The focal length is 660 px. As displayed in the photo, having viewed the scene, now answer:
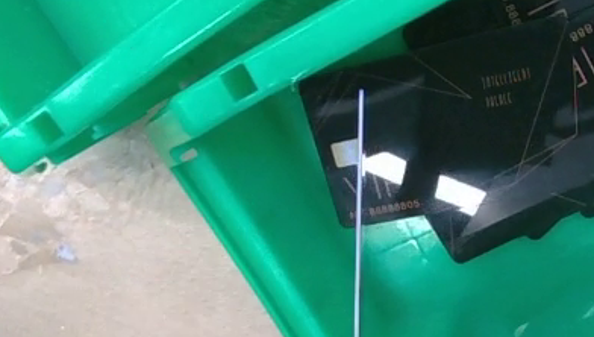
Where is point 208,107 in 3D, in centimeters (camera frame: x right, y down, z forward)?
(-2.0, -1.4, 15.6)

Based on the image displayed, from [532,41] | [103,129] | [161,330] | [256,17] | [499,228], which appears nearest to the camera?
[256,17]

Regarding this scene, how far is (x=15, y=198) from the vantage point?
277 mm

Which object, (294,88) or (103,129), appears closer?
(103,129)

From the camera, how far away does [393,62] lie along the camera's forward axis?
0.210 metres

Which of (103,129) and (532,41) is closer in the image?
(103,129)

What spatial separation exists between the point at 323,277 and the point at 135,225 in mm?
88

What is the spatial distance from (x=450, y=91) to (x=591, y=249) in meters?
0.072

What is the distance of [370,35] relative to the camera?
0.140 meters

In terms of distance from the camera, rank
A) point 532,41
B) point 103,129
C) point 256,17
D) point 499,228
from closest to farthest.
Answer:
point 256,17 → point 103,129 → point 532,41 → point 499,228

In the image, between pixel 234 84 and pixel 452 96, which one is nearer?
pixel 234 84

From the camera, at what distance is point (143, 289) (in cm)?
27.8

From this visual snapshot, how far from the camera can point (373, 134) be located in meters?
0.219

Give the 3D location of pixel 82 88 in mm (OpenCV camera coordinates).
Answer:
(-49, -18, 161)

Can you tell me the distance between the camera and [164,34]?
0.150 m

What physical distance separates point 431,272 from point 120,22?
0.453ft

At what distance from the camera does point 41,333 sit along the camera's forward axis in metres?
0.300

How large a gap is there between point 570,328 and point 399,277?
7.1 cm

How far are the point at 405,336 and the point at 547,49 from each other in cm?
11.1

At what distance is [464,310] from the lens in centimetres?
22.8

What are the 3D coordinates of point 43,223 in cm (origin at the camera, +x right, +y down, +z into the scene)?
(-10.2, 2.3, 27.8)

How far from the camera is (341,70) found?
216mm

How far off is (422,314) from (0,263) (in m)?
0.180
